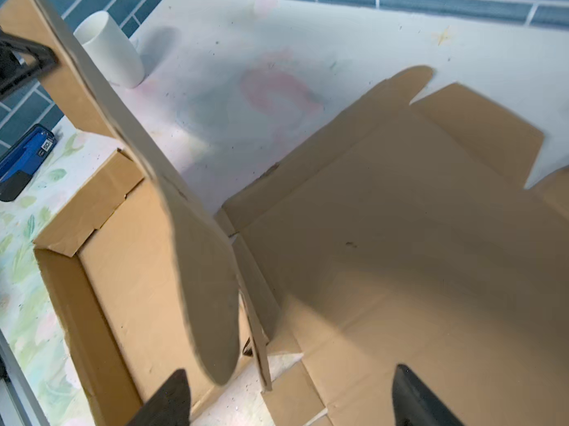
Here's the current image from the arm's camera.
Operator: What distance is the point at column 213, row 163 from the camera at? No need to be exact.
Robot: In this image, the depth of the point at column 213, row 163 is roughly 42 cm.
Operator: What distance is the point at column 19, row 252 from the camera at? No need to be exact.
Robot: In this image, the depth of the point at column 19, row 252 is roughly 48 cm.
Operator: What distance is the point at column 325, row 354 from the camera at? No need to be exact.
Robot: In this image, the depth of the point at column 325, row 354 is roughly 27 cm.
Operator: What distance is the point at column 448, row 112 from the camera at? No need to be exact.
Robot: In this image, the depth of the point at column 448, row 112 is roughly 33 cm.
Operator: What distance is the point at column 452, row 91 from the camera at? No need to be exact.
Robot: In this image, the depth of the point at column 452, row 91 is roughly 34 cm.
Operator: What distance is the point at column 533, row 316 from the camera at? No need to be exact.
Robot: In this image, the depth of the point at column 533, row 316 is roughly 23 cm.
